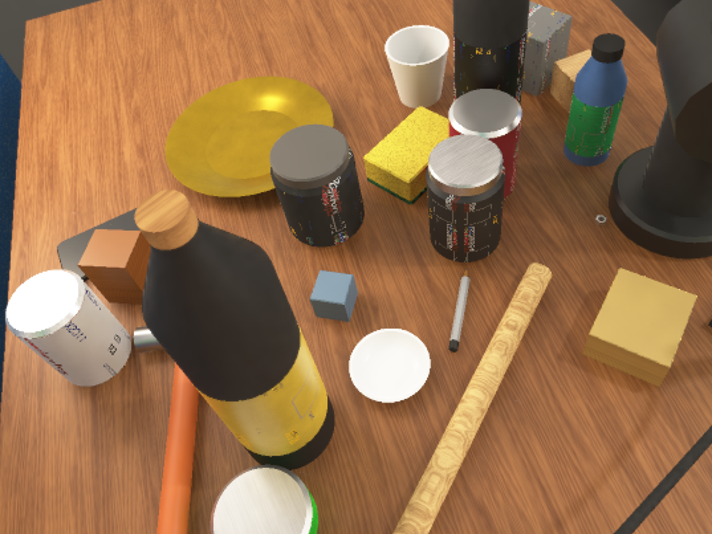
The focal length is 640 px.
Question: Check whether the distance from the camera to the hammer at (174, 468) exceeds 20 cm.
Answer: yes

Question: Give me the depth of the cube at (334, 296). I need it in cm. Number only.
Answer: 63.1

Question: what depth is point (427, 530) at
I need it in cm. Number only.
Answer: 51.2

Question: What distance separates the jar at (466, 198) from the camera, in cm? Number only.
Answer: 59.0

Question: the pencil at (459, 313) or point (60, 248) nearer to camera
Answer: pencil at (459, 313)

